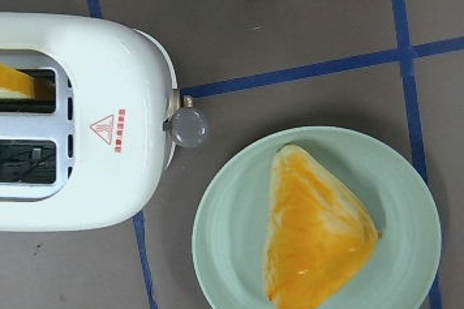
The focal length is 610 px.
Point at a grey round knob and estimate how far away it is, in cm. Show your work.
Location: (188, 123)
Endpoints: (174, 113), (201, 141)
Size in the image = √((201 − 174)² + (141 − 113)²) = 39 px
True size ≈ 2.3 cm
Distance = focal length × true size ÷ size in the image = 610 × 2.3 ÷ 39 = 36.0 cm
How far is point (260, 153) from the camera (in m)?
0.502
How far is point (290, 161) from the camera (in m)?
0.482
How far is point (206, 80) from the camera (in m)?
0.506
